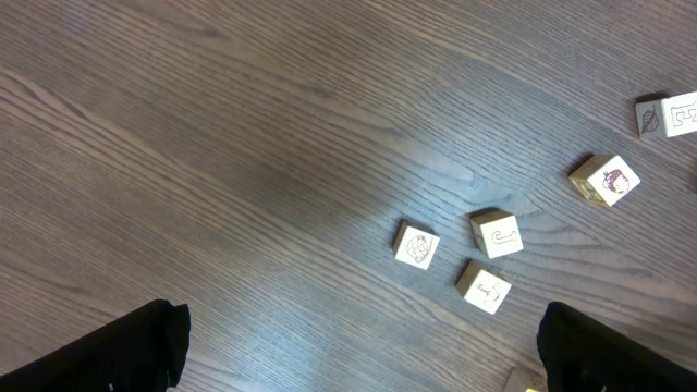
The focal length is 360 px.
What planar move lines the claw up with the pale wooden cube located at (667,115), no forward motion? Right by 25 centimeters, up by 1 centimeter.
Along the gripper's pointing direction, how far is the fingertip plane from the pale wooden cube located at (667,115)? Roughly 20 centimeters.
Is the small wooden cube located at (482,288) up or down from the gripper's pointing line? The gripper should go down.
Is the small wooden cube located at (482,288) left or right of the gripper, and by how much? Right by 11 centimeters.
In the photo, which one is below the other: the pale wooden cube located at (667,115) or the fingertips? In the photo, the fingertips are below the pale wooden cube located at (667,115).
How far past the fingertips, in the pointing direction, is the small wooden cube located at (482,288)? Roughly 16 centimeters.
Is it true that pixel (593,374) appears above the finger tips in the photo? No.
